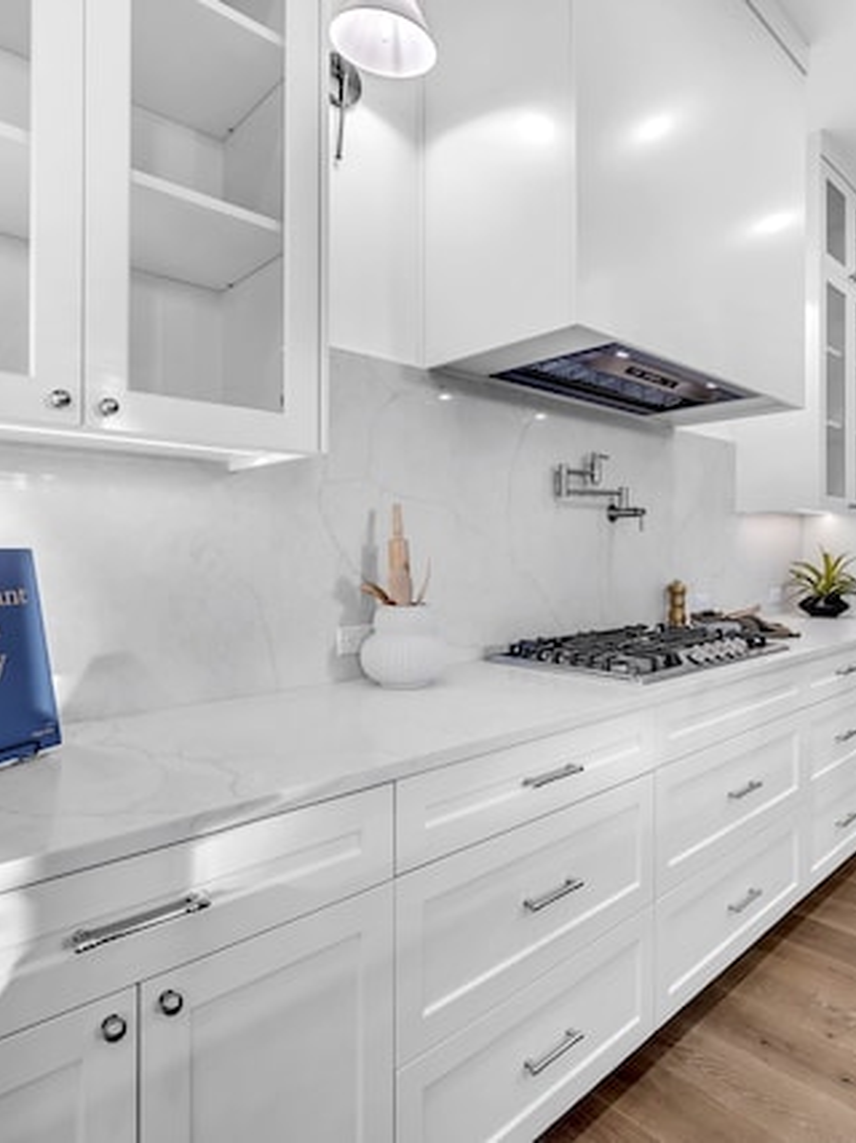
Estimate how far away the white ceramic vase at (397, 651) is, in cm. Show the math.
Edges: (358, 649), (448, 649)
Real span ≈ 20.4 cm
Span in the image = 448 − 358 = 90 px
Focal length ≈ 730 px
Depth = focal length × real span / span in the image = 730 × 20.4 / 90 = 165.5 cm
